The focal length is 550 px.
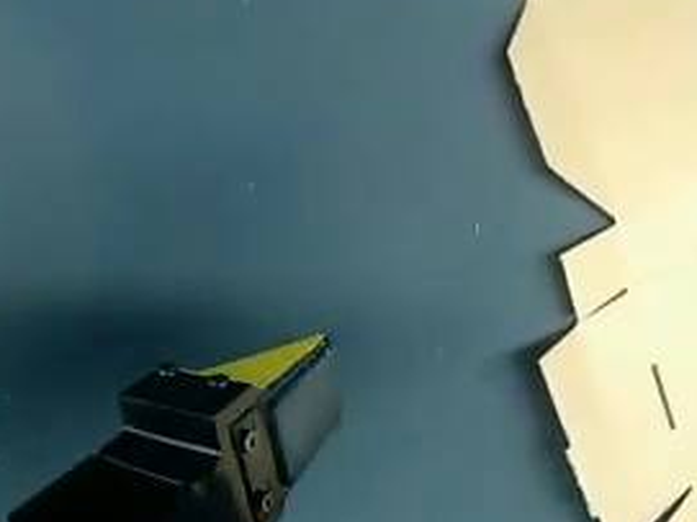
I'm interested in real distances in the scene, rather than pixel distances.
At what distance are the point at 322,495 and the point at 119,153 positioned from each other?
0.16 m

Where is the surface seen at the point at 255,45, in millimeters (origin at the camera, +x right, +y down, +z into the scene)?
(-46, -92, 228)

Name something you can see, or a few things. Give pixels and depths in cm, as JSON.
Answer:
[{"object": "box", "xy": [682, 168], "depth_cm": 28.5}]

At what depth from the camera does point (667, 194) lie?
11.01 inches

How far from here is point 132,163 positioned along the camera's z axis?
21.2cm

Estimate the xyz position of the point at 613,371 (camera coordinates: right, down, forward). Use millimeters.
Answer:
(135, 63, 260)

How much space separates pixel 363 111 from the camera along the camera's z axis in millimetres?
239

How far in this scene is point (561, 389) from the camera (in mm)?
252

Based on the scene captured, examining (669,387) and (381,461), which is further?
(669,387)

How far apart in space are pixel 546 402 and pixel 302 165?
16.0 cm

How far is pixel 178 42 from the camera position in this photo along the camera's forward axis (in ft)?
0.72

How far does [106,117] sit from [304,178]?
9.2cm

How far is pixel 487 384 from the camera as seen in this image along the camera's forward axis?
0.24m

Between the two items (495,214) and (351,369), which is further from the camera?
(495,214)

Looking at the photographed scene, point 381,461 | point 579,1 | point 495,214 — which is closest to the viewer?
point 381,461

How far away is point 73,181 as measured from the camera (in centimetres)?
20.5

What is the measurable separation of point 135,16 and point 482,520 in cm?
27.7

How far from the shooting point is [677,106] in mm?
289
